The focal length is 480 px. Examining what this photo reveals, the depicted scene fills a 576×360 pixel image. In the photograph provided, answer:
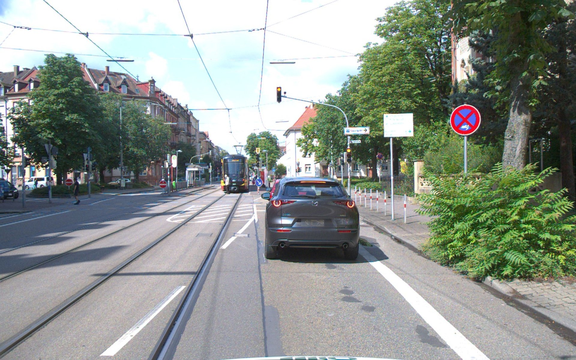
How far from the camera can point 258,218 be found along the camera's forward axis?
723 inches

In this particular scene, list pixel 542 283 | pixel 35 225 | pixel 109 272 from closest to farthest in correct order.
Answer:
pixel 542 283, pixel 109 272, pixel 35 225

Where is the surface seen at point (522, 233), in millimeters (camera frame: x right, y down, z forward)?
(3534, 834, 7462)

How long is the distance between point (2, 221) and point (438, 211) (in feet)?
63.7

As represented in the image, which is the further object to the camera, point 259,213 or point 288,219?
point 259,213

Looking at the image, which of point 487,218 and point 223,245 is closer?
point 487,218

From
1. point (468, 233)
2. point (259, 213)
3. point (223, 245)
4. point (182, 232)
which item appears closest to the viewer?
point (468, 233)

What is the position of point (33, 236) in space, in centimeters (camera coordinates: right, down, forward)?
(-736, 162, 1373)

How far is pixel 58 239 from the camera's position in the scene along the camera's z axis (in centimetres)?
1265

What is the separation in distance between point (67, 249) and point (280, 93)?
1910 cm

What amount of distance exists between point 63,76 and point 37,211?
25.8 m

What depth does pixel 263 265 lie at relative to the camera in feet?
28.0

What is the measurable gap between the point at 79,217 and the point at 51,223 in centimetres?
225

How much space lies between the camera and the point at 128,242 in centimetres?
1145

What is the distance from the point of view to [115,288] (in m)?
6.80

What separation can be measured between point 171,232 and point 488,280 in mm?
8974

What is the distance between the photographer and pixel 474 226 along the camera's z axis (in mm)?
8396

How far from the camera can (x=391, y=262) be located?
9078mm

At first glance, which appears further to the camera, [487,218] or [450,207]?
[450,207]

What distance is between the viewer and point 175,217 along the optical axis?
18.4 metres

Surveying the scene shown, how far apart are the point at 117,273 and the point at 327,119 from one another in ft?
136

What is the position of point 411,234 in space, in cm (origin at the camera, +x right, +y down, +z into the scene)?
(329, 151, 1347)

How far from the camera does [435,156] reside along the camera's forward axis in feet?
69.5
